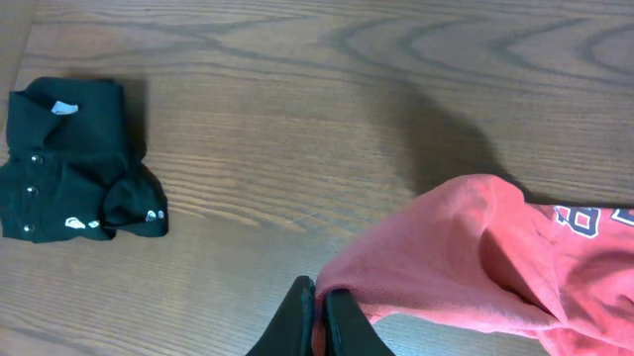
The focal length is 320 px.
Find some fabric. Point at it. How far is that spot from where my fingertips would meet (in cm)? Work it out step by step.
Where the fingertips would meet: pixel (316, 291), depth ≈ 9.5 cm
Fabric: pixel (80, 191), depth ≈ 38.3 cm
Ahead = object depth - fingertip depth = 38.3 - 9.5 = 28.8 cm
Right of the fingertips ≈ -28.6 cm
Down from the fingertips ≈ -1.8 cm
Total distance = √(ahead² + right² + down²) = √(28.8² + (-28.6)² + (-1.8)²) = 40.6 cm
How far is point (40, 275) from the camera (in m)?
0.45
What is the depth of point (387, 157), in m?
0.39
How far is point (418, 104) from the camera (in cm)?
39.2
